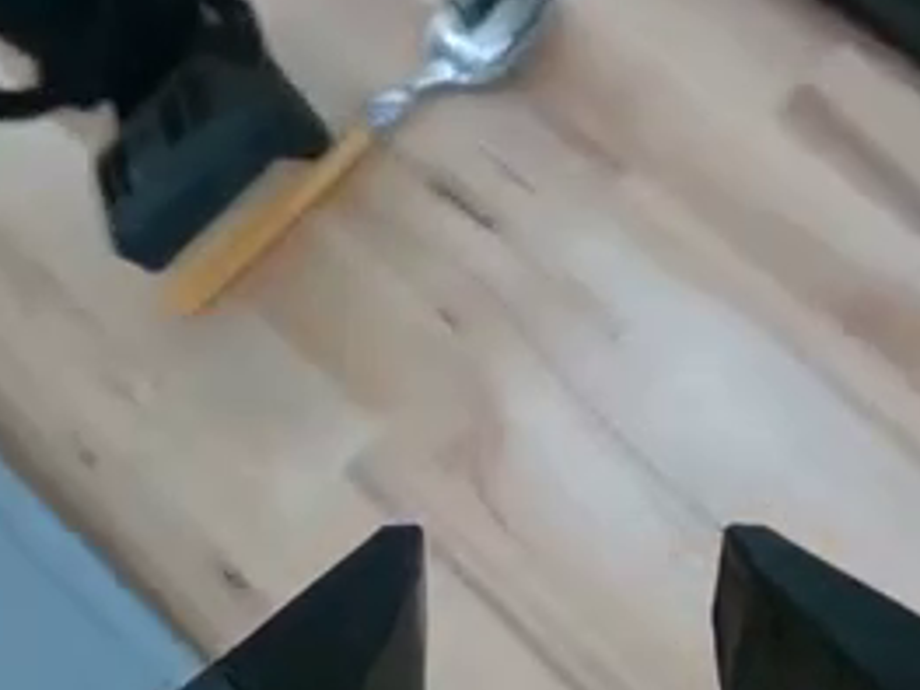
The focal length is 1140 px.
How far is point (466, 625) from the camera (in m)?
0.38
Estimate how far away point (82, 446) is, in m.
0.42
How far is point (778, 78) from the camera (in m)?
0.42
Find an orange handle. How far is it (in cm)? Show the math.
Pixel: (229, 257)
Edges: (171, 305), (363, 126)
Apparent span = sqrt((363 - 171)^2 + (305 - 126)^2) = 262 px
Physical span: about 10.0 cm
Depth = focal length * physical span / apparent span = 1140 * 10.0 / 262 = 43.5 cm
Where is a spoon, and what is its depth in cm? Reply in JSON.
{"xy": [487, 26], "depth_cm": 44.2}
